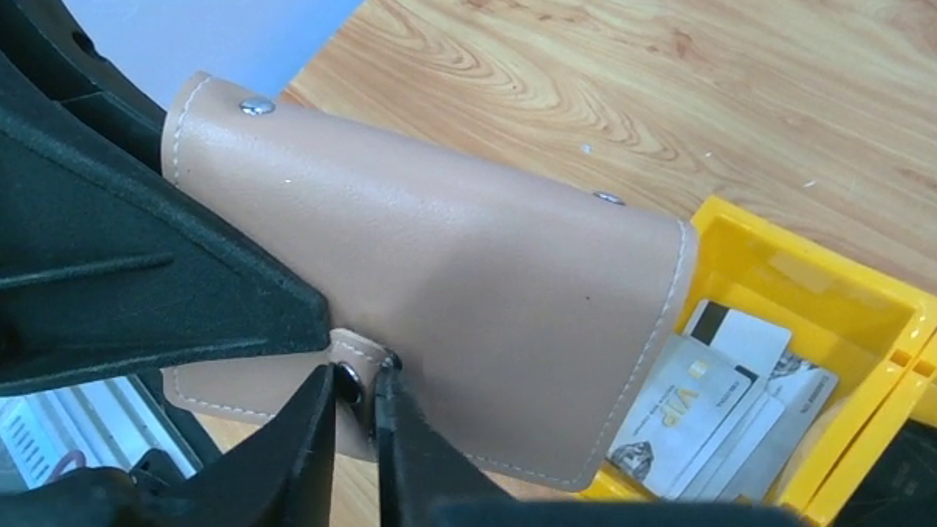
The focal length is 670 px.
(1) What distance is the silver stud seen at 257,104 from the robot's fingertips?
Solution: about 0.064 meters
